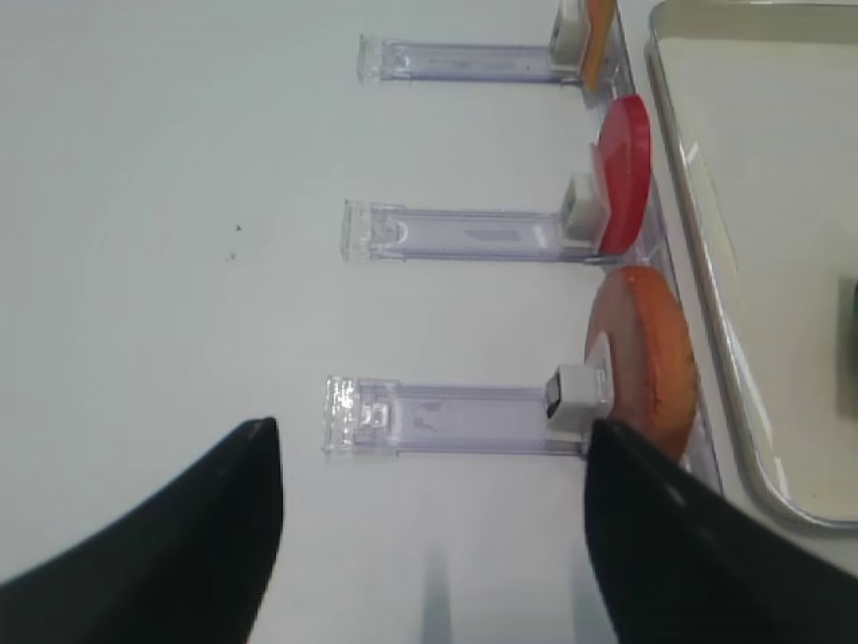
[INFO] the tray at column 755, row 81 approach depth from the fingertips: 38 centimeters
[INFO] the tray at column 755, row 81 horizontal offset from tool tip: right 23 centimeters
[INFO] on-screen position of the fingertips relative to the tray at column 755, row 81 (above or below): below
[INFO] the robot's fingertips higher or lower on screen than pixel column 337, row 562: higher
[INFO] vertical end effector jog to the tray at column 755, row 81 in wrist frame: up 4 centimeters
